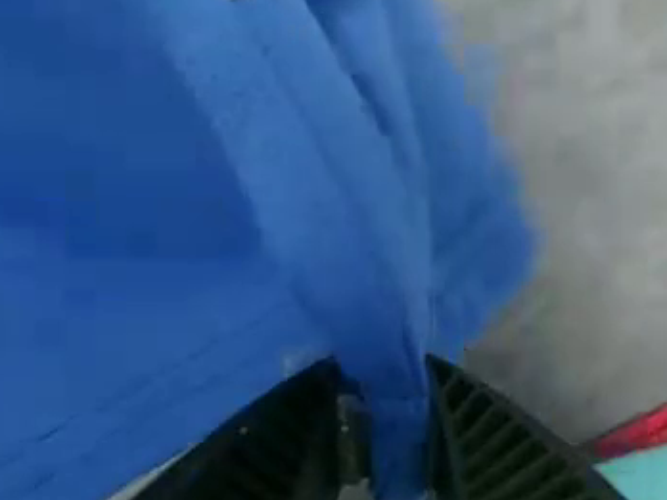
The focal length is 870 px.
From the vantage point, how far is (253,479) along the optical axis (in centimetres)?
10.2

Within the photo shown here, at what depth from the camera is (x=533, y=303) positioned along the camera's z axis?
0.236 metres

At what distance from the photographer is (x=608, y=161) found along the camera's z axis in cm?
23.9

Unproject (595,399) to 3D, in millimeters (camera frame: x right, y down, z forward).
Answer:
(76, 44, 250)

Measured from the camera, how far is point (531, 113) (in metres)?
0.227

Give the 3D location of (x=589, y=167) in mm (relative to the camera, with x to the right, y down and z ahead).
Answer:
(71, -23, 237)

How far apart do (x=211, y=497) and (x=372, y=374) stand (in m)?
0.034

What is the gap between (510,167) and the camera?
0.225m

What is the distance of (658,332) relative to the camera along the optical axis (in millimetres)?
255

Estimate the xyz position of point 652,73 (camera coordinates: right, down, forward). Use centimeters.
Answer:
(9.1, -5.1, 24.1)

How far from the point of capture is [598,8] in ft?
0.757

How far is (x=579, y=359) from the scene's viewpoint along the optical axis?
0.245 m

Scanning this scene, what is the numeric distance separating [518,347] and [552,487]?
14.2cm

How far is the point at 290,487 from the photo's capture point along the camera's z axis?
0.103m
